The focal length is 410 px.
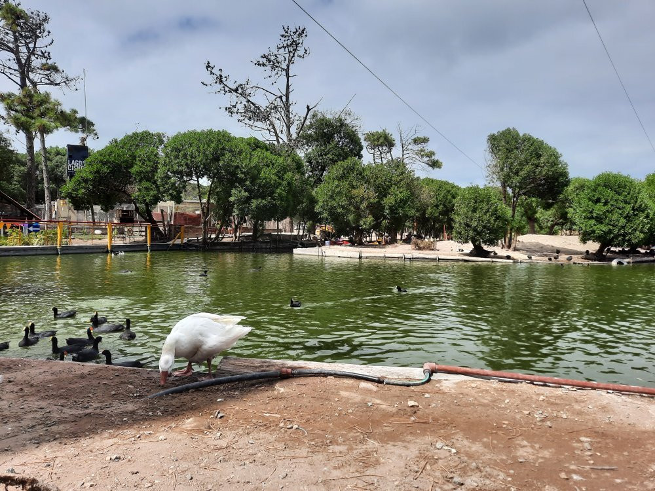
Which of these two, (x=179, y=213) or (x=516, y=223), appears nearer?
(x=516, y=223)

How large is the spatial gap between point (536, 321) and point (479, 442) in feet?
33.1

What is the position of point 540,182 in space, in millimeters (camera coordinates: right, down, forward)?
(22340, -6623, 42688)

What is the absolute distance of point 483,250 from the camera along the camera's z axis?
36.8 meters

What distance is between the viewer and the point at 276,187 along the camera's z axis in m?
42.1

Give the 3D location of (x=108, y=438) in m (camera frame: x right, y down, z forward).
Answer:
(-2.22, 1.96, 4.13)

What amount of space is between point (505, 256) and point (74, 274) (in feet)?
106

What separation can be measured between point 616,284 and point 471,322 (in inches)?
543

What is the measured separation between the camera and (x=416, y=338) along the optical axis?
10664mm

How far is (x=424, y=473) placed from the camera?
349cm

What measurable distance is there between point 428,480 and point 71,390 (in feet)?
15.3

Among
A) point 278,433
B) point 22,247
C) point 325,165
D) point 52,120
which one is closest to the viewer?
point 278,433

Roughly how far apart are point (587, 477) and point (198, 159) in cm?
3846

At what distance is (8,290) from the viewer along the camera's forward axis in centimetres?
1631

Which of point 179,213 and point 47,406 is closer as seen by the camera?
point 47,406

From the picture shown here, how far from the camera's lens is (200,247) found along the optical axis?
134 feet

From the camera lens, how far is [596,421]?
14.7 feet

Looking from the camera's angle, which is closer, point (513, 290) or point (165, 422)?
point (165, 422)

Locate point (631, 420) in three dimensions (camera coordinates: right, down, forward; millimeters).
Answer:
(3333, 1924, 4473)

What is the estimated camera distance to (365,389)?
5.38 metres

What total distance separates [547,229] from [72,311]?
6731cm

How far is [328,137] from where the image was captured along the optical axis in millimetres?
57375

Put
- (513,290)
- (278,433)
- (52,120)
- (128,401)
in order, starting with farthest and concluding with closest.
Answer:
(52,120) > (513,290) > (128,401) > (278,433)
